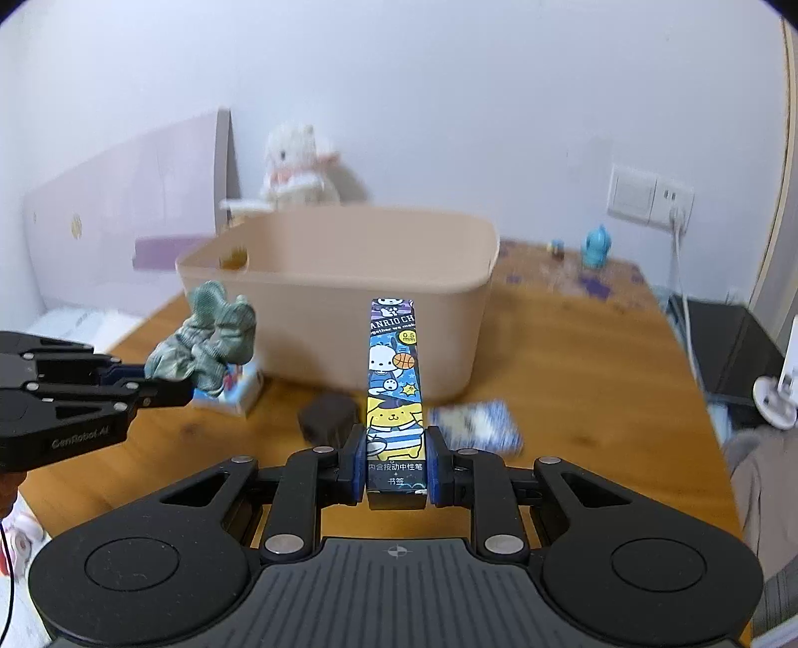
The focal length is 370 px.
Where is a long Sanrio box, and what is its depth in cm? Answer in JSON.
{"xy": [394, 423], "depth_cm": 13.2}
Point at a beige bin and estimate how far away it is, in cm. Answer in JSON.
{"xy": [317, 266], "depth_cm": 47.3}
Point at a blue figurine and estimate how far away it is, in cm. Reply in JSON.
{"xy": [597, 243], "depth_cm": 54.1}
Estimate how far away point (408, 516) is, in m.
0.24
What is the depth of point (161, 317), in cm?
47.1
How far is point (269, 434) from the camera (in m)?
0.30
